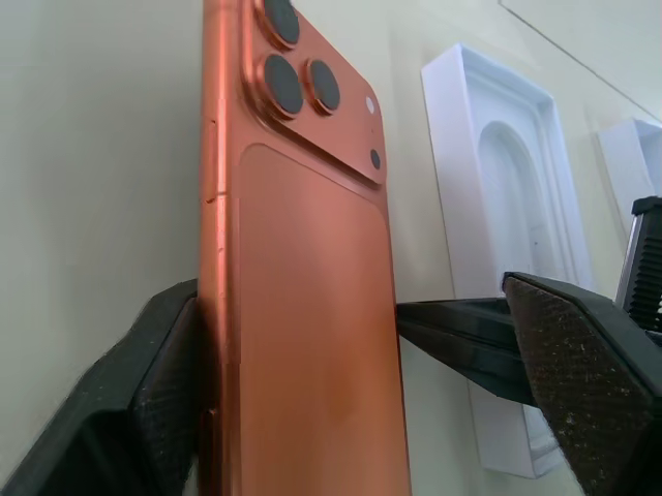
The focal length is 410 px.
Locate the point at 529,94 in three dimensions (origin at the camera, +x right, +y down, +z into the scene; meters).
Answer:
(0.117, -0.092, 0.239)

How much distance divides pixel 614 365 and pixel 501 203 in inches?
6.50

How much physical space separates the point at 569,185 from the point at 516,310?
0.603 ft

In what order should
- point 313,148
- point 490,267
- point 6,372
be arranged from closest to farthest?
1. point 6,372
2. point 313,148
3. point 490,267

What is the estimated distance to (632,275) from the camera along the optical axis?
15.1 cm

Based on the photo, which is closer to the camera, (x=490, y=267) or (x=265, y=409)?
(x=265, y=409)

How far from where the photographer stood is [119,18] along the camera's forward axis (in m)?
0.110

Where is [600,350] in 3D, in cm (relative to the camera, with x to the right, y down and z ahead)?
(4.3, 1.6, 6.4)

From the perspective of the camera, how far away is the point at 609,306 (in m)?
0.073

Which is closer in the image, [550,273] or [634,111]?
[550,273]

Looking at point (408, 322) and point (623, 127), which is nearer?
point (408, 322)

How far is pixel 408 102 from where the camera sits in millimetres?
191

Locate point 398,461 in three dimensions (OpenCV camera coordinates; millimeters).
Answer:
(20, 62, 119)

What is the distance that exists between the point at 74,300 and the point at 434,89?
173 mm

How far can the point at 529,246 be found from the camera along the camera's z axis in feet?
0.729

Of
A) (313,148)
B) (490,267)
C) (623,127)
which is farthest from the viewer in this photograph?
(623,127)

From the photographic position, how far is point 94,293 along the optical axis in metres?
0.092

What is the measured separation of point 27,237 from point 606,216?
14.13 inches

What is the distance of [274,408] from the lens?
84 mm

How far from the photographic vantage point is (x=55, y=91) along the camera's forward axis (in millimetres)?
97

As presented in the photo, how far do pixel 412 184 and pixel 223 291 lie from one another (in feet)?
0.404

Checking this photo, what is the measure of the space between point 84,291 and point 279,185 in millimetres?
50

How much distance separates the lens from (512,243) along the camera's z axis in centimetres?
21.3
